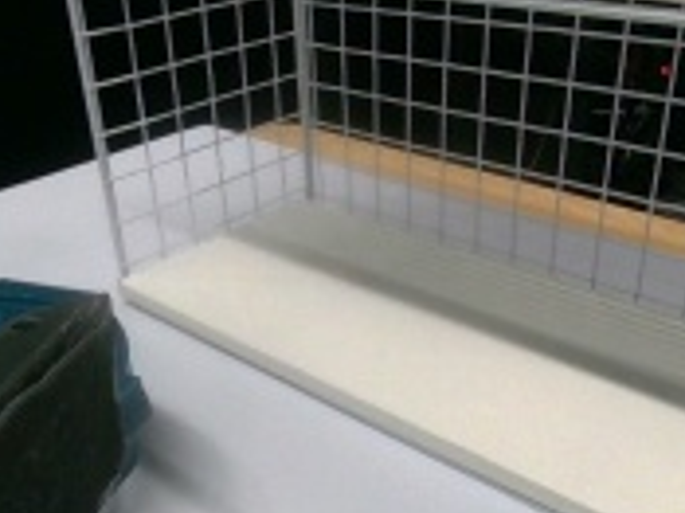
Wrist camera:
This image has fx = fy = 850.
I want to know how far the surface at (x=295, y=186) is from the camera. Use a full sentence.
The distance between the camera and the surface at (x=295, y=186) comes out to 633 mm.

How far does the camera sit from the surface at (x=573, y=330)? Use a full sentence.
The surface at (x=573, y=330) sits 413 mm from the camera.

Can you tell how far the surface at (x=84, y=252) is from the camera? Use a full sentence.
From the viewpoint of this photo, the surface at (x=84, y=252) is 547 mm away.

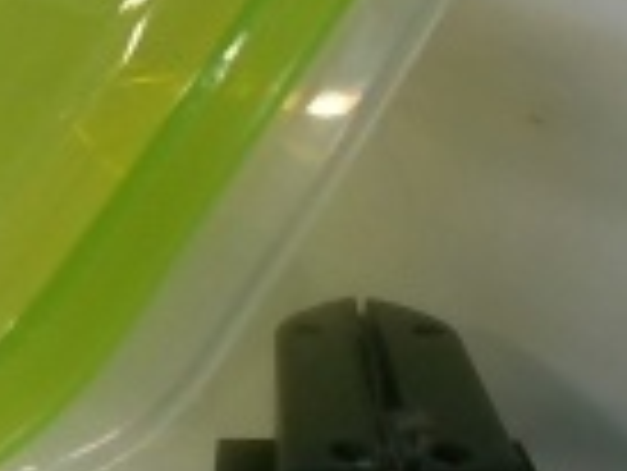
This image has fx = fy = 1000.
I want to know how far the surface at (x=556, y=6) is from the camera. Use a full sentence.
The distance between the camera and the surface at (x=556, y=6) comes out to 144 mm.

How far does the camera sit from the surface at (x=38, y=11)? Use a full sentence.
The surface at (x=38, y=11) sits 166 mm from the camera.

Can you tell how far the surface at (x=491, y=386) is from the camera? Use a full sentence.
From the viewpoint of this photo, the surface at (x=491, y=386) is 120 mm away.

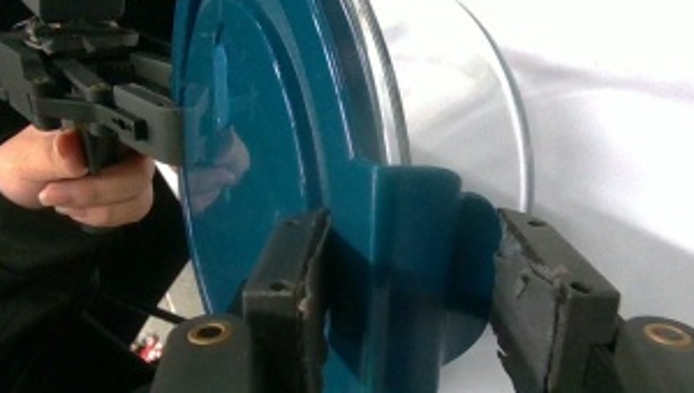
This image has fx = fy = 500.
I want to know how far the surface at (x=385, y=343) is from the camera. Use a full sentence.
The distance between the camera and the surface at (x=385, y=343) comes out to 87 mm.

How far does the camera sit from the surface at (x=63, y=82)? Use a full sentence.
The surface at (x=63, y=82) sits 226 mm from the camera.

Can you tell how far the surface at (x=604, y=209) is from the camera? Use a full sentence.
From the viewpoint of this photo, the surface at (x=604, y=209) is 157 mm away.

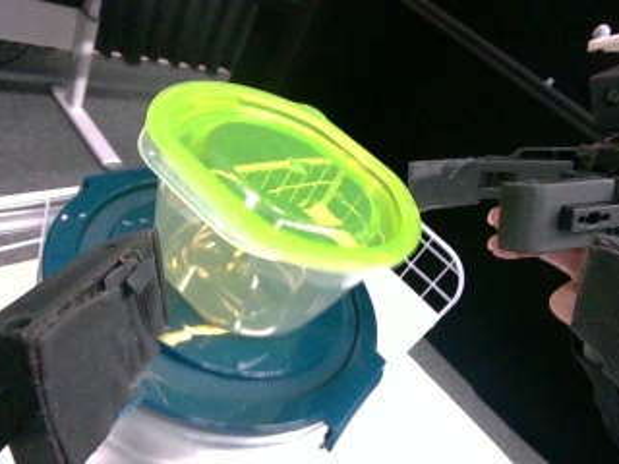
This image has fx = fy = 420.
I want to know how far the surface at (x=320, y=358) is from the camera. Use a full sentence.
The distance between the camera and the surface at (x=320, y=358) comes out to 178 mm.

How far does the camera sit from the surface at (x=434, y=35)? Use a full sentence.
The surface at (x=434, y=35) sits 1149 mm from the camera.

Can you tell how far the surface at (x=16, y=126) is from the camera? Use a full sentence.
From the viewpoint of this photo, the surface at (x=16, y=126) is 1475 mm away.

